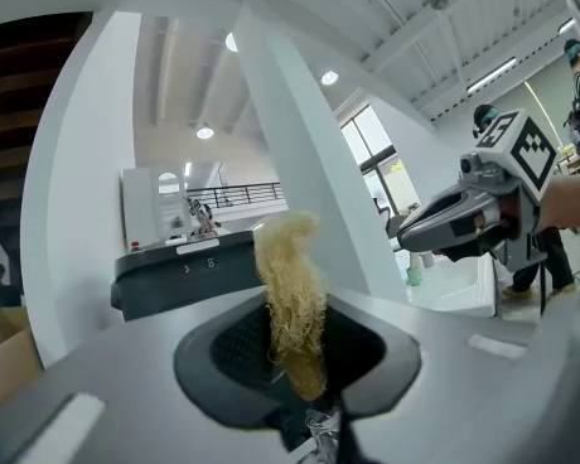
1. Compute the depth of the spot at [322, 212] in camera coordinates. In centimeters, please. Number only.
60.4
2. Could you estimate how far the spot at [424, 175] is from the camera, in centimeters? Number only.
396.3
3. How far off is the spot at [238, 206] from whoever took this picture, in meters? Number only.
6.168
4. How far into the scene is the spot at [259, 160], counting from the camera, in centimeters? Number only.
600.8
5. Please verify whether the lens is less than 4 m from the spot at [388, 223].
Yep.
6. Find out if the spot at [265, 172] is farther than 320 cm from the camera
Yep.
